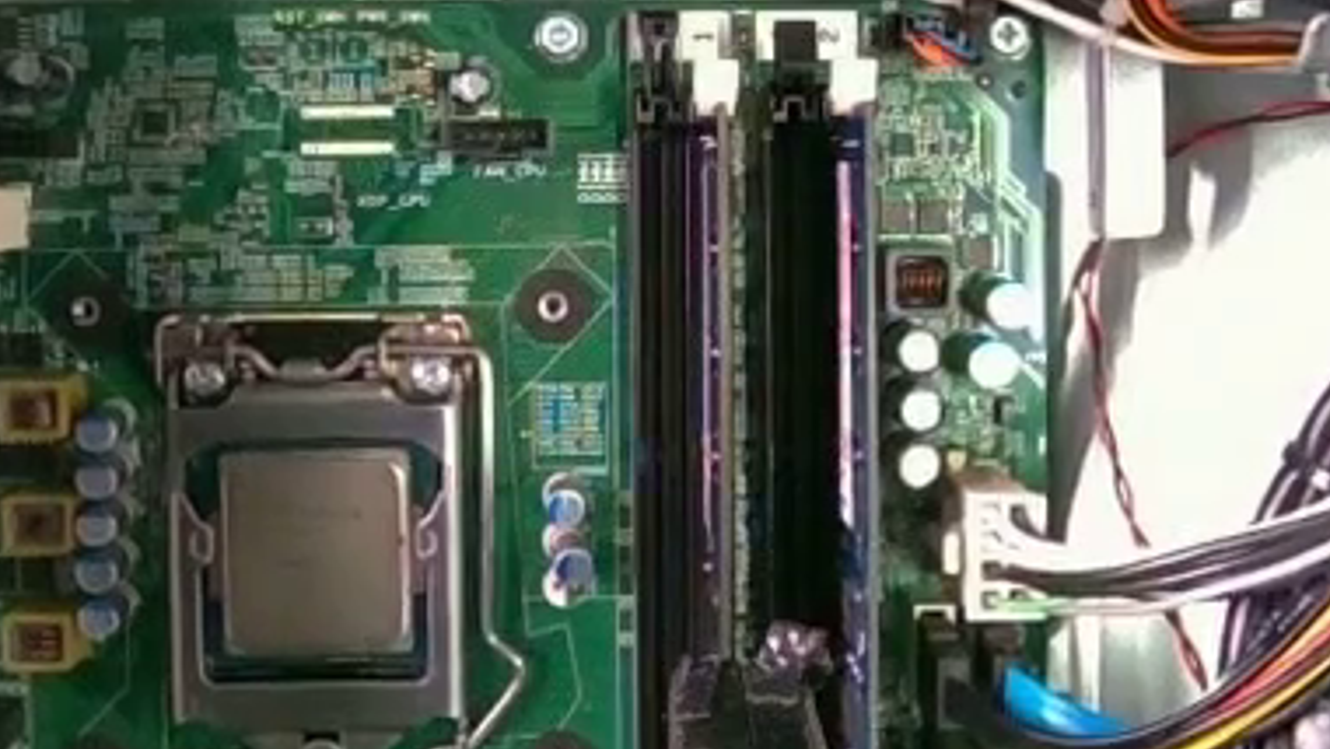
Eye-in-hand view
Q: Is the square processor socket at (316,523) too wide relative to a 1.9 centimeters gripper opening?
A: Yes.
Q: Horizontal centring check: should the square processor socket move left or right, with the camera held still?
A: Right.
